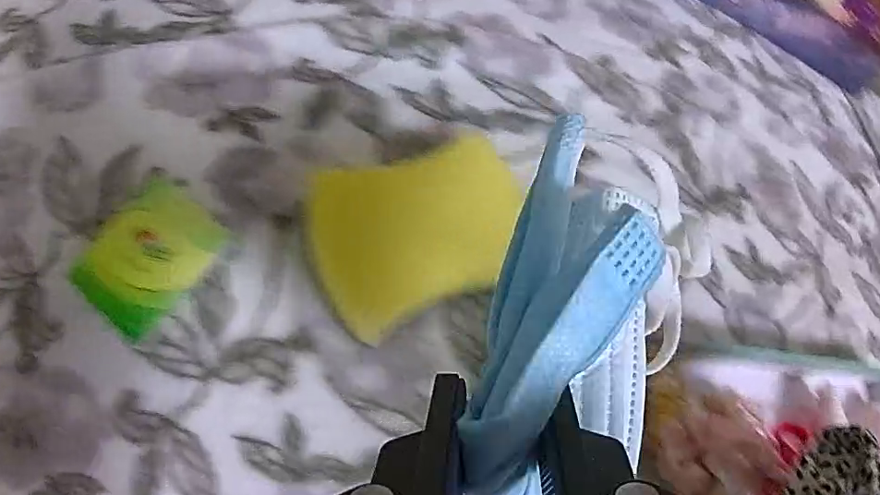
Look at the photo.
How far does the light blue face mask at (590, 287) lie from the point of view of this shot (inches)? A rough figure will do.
That's 4 inches.
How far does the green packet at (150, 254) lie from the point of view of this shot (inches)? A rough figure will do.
That's 8 inches.
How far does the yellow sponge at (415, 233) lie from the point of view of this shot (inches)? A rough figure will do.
That's 9 inches.
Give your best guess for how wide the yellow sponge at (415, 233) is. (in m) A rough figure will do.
The yellow sponge at (415, 233): about 0.06 meters.
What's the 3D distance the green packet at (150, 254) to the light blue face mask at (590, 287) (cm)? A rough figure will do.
That's roughly 19 centimeters.
